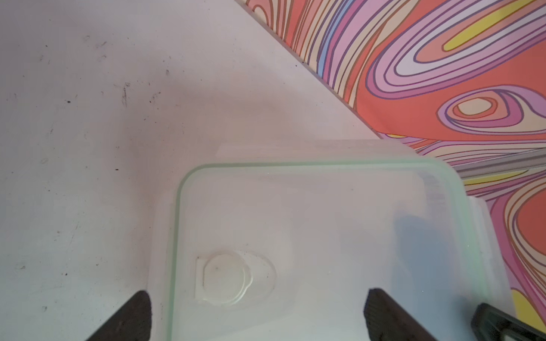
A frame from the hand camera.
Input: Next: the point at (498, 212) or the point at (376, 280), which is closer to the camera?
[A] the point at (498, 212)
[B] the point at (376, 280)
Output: B
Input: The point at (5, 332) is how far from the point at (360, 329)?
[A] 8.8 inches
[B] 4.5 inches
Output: A
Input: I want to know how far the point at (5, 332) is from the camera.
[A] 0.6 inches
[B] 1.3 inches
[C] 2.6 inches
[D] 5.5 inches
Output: D
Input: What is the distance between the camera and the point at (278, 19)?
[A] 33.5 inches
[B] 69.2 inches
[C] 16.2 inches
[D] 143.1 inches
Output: C
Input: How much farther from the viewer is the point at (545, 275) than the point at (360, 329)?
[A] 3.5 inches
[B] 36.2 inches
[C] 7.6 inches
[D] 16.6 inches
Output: D
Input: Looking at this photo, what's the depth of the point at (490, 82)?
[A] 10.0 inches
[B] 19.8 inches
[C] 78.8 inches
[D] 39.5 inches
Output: B
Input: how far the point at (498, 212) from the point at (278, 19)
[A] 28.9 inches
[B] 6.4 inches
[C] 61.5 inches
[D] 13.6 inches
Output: A
